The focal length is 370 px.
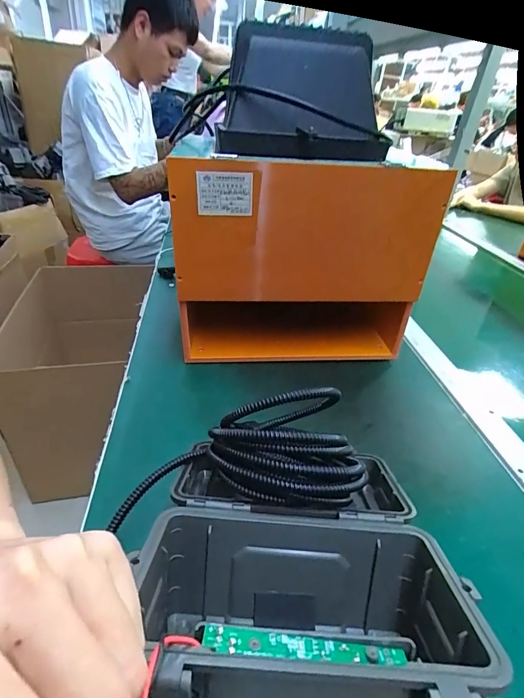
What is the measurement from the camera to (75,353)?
142.5 cm

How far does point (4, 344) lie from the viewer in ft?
4.324

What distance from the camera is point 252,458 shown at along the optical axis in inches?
9.93

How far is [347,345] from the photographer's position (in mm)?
500

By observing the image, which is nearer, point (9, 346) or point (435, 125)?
point (9, 346)

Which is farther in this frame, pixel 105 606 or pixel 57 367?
pixel 57 367

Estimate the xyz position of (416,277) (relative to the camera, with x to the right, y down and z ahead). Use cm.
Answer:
(18.2, -8.4, 44.0)

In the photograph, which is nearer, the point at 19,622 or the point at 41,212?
the point at 19,622

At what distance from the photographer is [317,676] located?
15.3 cm

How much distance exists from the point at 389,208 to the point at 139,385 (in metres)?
0.352

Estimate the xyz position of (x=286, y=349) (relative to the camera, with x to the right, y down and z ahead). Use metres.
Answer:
(0.033, 0.001, 0.493)

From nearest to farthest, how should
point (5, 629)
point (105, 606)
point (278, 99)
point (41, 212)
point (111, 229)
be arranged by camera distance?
point (5, 629), point (105, 606), point (278, 99), point (111, 229), point (41, 212)

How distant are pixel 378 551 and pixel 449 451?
209 millimetres

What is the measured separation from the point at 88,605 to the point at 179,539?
0.139 m

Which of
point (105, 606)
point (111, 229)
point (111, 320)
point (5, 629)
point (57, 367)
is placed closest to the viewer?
point (5, 629)

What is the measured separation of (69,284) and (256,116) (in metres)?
1.208

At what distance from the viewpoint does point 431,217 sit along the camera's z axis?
15.71 inches

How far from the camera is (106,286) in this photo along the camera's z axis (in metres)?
1.382

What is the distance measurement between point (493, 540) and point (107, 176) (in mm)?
1245

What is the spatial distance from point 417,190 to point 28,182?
2540mm

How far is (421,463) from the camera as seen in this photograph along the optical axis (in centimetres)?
39.1

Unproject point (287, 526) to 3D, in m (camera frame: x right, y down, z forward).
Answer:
(0.017, 0.116, 0.244)

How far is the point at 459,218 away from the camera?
1357mm
